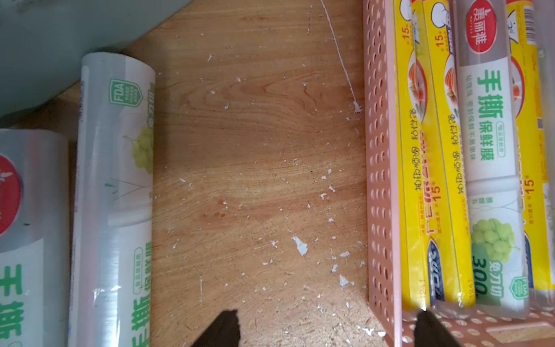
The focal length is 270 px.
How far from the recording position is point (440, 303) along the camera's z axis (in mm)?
225

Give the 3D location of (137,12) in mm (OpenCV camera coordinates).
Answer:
(-110, -122, 240)

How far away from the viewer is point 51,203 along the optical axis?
0.232 meters

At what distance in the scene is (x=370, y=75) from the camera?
25.0 cm

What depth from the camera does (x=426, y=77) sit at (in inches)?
9.36

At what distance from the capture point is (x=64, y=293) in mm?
234

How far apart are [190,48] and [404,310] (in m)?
0.298

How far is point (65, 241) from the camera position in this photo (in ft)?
0.792

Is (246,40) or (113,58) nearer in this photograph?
(113,58)

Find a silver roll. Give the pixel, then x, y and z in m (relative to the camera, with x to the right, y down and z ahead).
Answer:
[19,269], at (-0.169, 0.060, 0.216)

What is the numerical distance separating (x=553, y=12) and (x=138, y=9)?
395 mm

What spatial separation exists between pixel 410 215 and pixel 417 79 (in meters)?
0.123

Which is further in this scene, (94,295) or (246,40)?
(246,40)

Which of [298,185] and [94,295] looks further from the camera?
[298,185]

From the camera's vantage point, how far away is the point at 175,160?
26.7cm

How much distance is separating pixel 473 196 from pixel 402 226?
0.076m

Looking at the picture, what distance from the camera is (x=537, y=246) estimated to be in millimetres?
223

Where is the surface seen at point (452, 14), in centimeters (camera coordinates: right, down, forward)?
(18.5, -15.8, 26.0)
